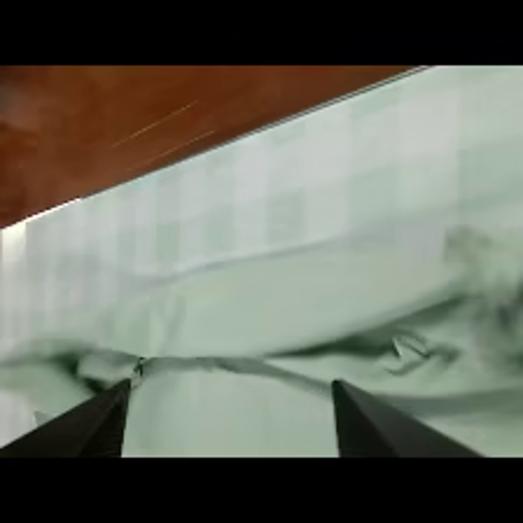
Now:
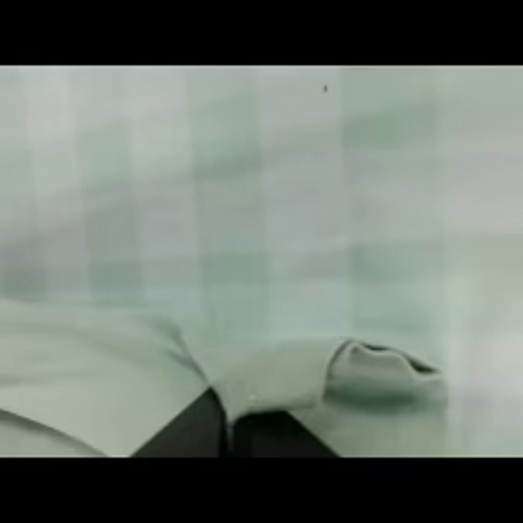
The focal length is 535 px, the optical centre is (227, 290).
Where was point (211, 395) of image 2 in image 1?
on the gripper
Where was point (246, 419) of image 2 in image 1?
on the gripper
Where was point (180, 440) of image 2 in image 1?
on the gripper
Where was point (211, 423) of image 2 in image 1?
on the gripper
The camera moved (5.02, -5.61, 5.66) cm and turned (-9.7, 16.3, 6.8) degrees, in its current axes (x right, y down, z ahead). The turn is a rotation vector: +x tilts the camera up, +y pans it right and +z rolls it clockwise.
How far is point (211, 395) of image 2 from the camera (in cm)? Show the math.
Same point in image 1: it moves with the camera, so can't triangulate
Depth: about 17.6 cm
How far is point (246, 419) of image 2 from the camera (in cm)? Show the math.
Same point in image 1: it moves with the camera, so can't triangulate
Depth: about 16.4 cm
